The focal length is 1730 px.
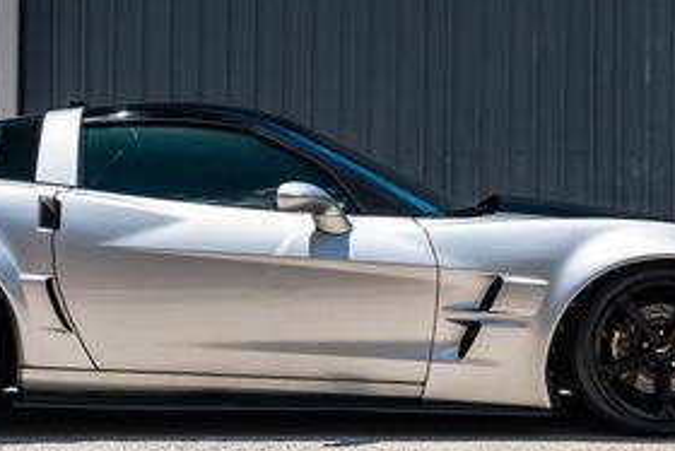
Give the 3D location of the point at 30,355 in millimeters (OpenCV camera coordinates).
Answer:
(-1132, 480, 6356)

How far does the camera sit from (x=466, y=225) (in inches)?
257

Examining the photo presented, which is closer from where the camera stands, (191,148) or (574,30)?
(191,148)

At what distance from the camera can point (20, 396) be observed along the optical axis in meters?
6.53

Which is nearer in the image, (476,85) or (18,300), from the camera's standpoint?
(18,300)

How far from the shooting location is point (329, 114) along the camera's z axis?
9.95 m

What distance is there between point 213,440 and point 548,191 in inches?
158

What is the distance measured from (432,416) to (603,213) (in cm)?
110

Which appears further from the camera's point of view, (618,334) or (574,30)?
(574,30)

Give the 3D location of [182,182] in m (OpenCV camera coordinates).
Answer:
(-0.59, -0.16, 6.56)

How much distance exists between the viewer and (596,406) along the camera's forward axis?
256 inches

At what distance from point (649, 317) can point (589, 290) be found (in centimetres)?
27

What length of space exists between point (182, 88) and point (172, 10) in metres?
0.45

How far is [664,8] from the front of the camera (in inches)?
394

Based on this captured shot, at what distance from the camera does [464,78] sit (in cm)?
997

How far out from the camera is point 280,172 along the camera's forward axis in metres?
6.63

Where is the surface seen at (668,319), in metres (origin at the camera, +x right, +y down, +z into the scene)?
(1.25, 0.35, 6.57)

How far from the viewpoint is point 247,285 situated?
636cm

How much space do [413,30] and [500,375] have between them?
3.94 metres

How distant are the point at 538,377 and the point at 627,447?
41 centimetres

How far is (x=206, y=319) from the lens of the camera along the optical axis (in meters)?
6.36
